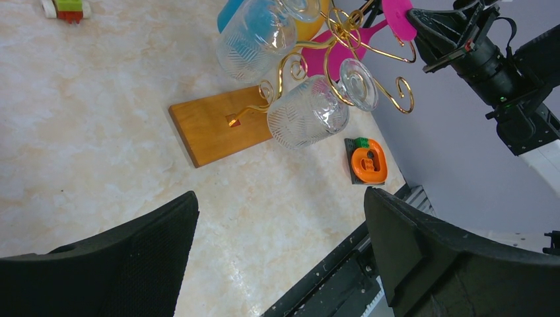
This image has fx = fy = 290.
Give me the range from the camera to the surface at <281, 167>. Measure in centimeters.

63.4 centimeters

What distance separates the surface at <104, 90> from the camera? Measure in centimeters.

46.8 centimeters

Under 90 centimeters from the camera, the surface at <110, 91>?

yes

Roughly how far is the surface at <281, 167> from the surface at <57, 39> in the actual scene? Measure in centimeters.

45.1 centimeters

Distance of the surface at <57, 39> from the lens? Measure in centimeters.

45.0 centimeters

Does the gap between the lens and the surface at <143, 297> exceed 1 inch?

yes

